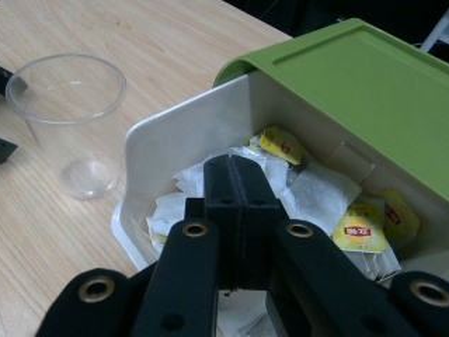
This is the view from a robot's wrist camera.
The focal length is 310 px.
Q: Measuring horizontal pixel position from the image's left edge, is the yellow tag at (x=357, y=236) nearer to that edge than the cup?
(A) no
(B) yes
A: (A) no
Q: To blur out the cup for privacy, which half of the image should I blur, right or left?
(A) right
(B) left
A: (B) left
